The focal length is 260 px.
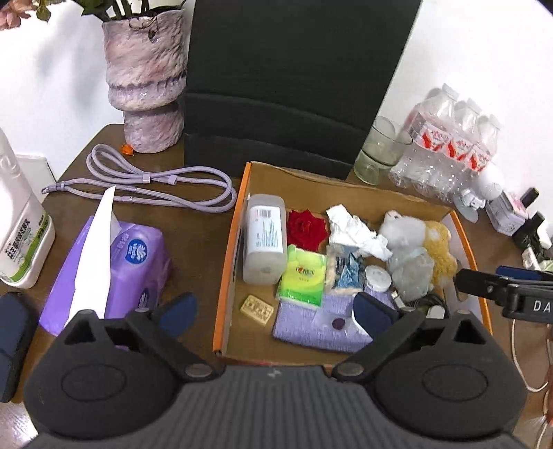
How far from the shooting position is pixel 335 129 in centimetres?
32.8

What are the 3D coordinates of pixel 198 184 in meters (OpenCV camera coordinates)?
(-0.117, -0.071, 0.369)

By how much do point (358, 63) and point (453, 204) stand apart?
41.6 cm

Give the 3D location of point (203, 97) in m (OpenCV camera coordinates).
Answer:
(-0.097, -0.178, 0.300)

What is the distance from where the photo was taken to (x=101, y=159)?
337 millimetres

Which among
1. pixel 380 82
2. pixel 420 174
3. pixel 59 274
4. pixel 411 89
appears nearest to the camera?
pixel 59 274

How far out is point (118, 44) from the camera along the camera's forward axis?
224mm

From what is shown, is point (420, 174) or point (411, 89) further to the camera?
point (420, 174)

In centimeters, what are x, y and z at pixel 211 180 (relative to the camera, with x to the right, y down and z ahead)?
(-9.7, -7.6, 36.9)

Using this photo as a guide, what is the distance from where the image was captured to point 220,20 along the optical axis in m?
0.22

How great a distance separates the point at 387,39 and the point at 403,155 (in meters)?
0.24

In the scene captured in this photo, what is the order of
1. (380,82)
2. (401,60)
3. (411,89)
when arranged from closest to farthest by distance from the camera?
(380,82), (401,60), (411,89)

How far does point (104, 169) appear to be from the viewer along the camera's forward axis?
0.32m

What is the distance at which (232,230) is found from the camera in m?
0.25

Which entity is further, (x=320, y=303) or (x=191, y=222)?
(x=191, y=222)

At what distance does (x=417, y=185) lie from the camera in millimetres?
485

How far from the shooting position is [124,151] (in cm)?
38.3

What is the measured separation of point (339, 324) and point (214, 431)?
25.8 cm

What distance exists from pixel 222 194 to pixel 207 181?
37 millimetres

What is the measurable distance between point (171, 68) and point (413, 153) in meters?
0.43

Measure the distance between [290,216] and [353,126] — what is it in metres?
0.15

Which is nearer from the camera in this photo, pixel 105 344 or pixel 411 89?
pixel 105 344

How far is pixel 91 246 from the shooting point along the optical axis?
0.17 m
